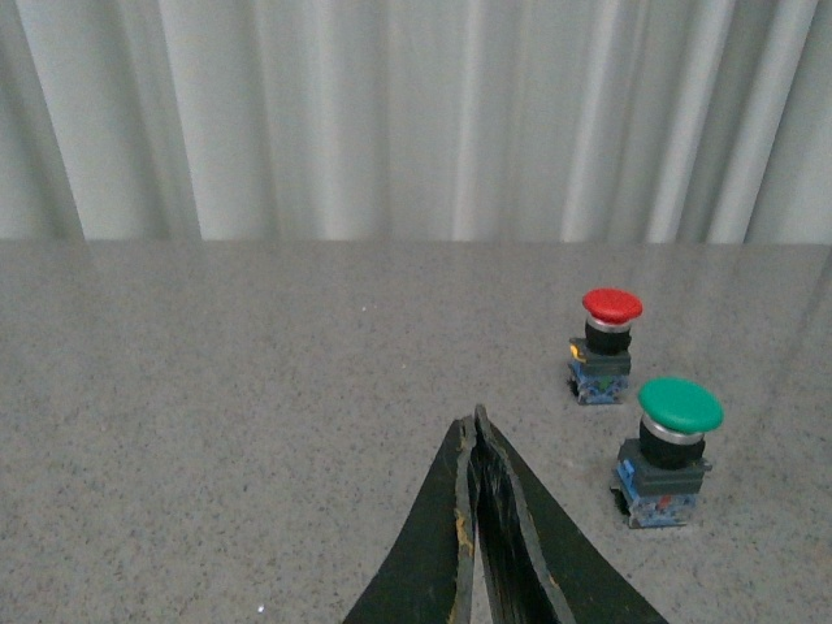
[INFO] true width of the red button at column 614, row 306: 35 millimeters
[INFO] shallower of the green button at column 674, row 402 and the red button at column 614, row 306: The green button
